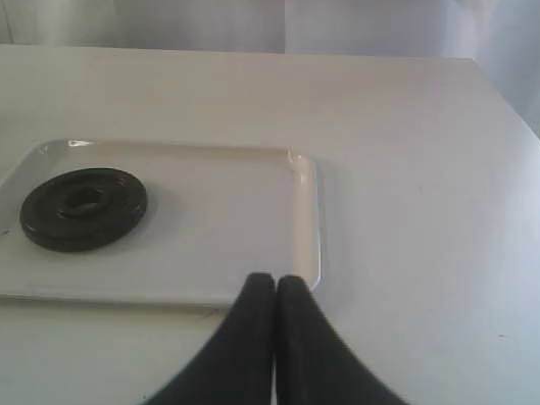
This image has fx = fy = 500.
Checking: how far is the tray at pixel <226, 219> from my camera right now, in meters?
0.357 meters
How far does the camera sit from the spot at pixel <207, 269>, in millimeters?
319 millimeters
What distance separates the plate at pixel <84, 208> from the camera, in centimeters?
34.8 centimeters
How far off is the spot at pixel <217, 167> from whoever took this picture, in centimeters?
41.1 centimeters
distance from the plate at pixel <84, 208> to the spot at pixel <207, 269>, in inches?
3.9 inches
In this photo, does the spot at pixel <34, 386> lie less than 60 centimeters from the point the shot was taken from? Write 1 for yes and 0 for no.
1
